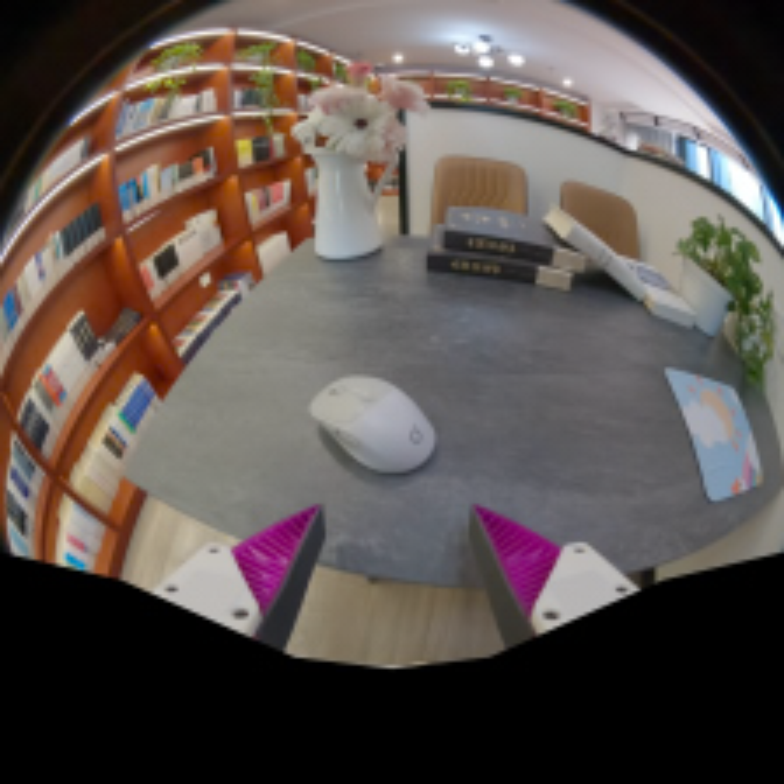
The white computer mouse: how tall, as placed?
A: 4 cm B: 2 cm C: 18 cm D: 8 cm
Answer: A
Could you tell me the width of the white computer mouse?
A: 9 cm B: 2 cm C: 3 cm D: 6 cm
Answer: D
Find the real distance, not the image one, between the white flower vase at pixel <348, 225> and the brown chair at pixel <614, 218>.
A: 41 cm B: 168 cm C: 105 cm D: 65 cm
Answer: C
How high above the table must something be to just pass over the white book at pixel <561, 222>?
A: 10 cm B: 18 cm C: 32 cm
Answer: A
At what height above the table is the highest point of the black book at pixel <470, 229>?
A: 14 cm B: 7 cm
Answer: B
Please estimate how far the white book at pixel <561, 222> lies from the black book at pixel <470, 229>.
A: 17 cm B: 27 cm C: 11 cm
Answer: A
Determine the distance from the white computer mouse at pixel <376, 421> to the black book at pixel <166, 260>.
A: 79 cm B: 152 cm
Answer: B
